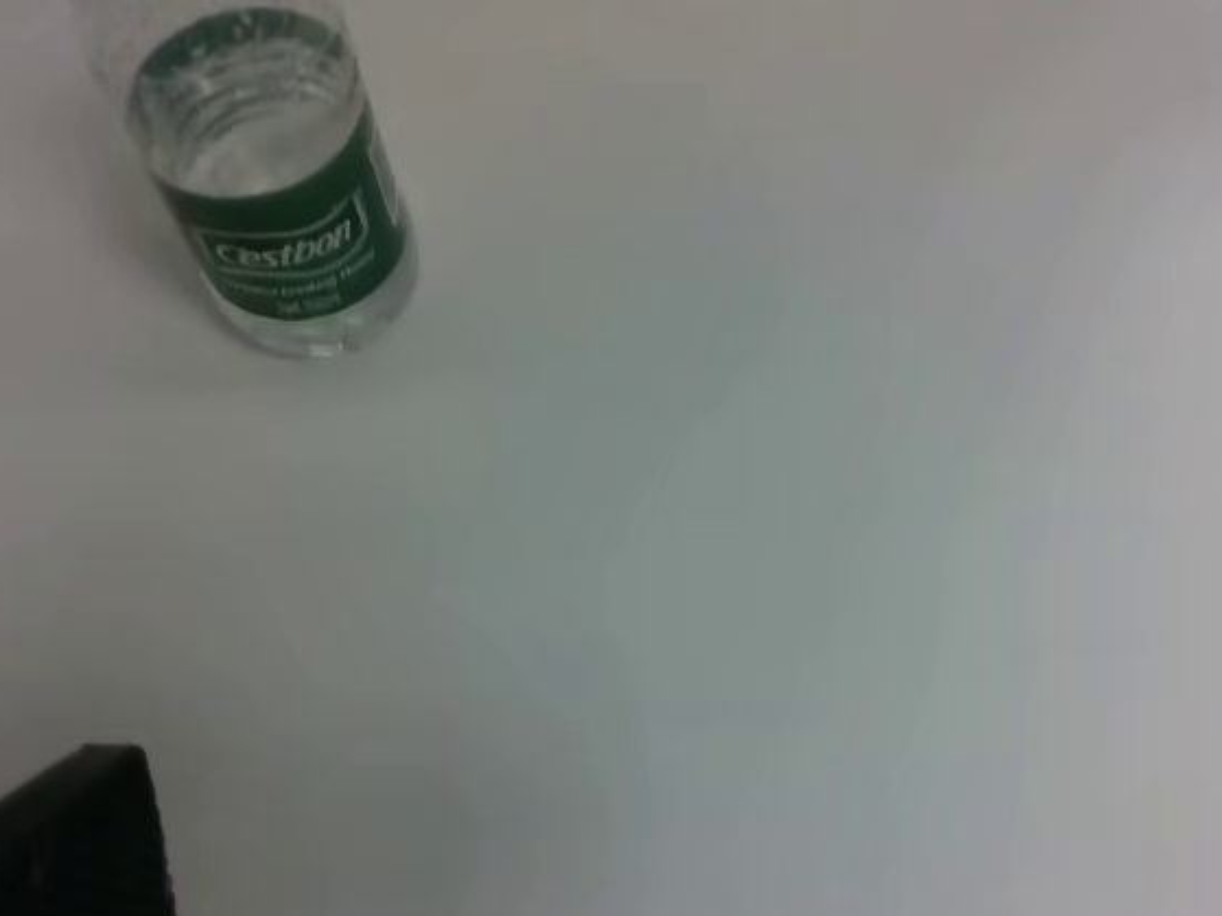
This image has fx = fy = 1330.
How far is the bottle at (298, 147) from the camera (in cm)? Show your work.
True size ≈ 5.2 cm
Opposite edges: (161, 191), (375, 123)
Apparent size = √((375 - 161)² + (191 - 123)²) = 225 px
Depth = focal length · true size / apparent size = 1330 · 5.2 / 225 = 30.7 cm
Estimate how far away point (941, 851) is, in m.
0.32
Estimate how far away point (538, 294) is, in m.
0.39
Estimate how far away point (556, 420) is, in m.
0.37
